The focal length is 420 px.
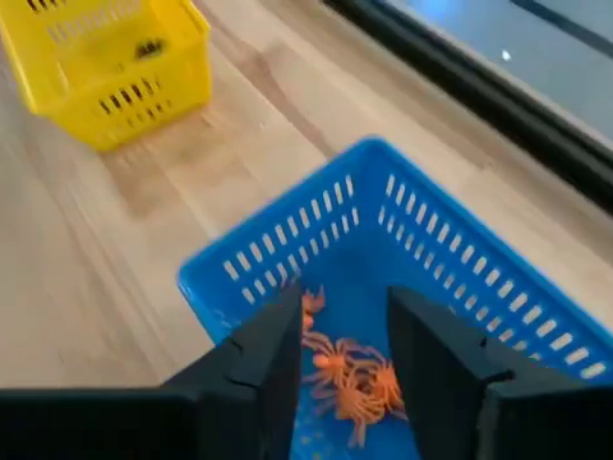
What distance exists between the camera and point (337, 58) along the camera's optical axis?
309 mm

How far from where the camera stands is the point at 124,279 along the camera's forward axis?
23.9 centimetres

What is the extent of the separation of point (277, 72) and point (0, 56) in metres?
0.24

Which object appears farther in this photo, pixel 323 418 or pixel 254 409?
pixel 323 418

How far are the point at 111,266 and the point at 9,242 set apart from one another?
0.07m

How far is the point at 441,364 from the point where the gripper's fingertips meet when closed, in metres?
0.04

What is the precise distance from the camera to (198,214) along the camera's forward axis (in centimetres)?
25.5

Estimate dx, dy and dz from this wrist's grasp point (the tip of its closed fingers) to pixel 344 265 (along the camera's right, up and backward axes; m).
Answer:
(0.009, -0.001, -0.117)

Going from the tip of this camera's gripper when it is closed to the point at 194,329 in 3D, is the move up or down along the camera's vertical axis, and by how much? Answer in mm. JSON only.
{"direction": "down", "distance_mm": 34}

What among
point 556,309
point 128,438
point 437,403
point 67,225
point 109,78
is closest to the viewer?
point 128,438

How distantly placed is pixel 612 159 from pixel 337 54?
0.19m

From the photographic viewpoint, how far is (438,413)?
0.242 ft

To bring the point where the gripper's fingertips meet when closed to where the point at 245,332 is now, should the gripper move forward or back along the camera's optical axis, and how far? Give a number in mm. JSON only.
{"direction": "back", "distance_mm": 33}

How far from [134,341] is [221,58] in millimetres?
219

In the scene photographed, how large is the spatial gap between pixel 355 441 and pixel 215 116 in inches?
8.74

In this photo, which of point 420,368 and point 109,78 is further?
point 109,78

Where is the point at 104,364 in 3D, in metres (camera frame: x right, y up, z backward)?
(-0.105, -0.070, -0.216)

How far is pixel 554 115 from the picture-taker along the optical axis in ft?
0.80

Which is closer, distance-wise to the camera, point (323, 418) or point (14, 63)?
point (323, 418)

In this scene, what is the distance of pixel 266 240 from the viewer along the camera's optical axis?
193mm

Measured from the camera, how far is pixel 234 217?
9.88 inches

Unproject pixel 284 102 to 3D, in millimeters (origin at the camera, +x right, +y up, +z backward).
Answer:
(-16, 89, -292)

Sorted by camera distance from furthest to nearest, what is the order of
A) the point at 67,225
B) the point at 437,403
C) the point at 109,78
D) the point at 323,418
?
the point at 67,225 > the point at 109,78 > the point at 323,418 > the point at 437,403

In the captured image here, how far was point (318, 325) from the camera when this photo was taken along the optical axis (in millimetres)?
212

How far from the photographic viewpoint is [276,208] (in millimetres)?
184

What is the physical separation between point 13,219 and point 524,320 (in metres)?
0.30

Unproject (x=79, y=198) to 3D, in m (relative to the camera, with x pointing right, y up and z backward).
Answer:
(-0.147, 0.020, -0.269)
